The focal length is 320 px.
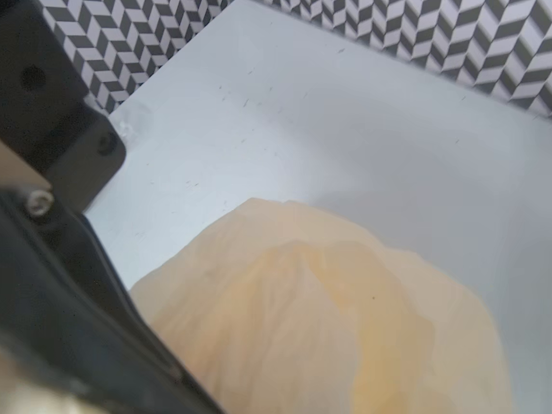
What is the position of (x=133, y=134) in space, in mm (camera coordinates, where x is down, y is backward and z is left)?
(-109, -520, 232)

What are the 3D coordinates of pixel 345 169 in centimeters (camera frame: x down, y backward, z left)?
(-4.5, -43.4, -9.0)

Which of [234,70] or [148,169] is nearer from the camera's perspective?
[148,169]

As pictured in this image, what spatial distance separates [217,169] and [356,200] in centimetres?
19.5

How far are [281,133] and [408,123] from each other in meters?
0.172

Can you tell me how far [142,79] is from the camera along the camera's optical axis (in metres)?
0.612

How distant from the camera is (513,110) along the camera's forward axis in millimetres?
445

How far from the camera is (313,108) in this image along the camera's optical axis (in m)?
0.494

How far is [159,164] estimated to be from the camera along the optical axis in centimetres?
48.3

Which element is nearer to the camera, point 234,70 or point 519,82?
point 519,82

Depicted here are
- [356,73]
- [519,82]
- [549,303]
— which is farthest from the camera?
[356,73]

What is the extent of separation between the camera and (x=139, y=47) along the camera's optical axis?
0.580 meters

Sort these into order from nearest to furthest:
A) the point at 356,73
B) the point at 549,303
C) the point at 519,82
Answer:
the point at 549,303
the point at 519,82
the point at 356,73

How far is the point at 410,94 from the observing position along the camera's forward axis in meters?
0.480

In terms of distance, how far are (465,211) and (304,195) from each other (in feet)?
0.606

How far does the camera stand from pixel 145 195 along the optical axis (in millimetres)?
459

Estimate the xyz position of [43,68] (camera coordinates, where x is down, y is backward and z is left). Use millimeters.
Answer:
(-34, -84, 62)

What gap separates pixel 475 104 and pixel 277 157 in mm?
270

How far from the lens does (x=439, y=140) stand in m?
0.437

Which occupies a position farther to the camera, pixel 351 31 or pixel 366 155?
pixel 351 31

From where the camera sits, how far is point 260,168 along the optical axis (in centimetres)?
45.4

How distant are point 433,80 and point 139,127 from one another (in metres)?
0.452

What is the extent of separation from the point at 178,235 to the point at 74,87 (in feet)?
1.119
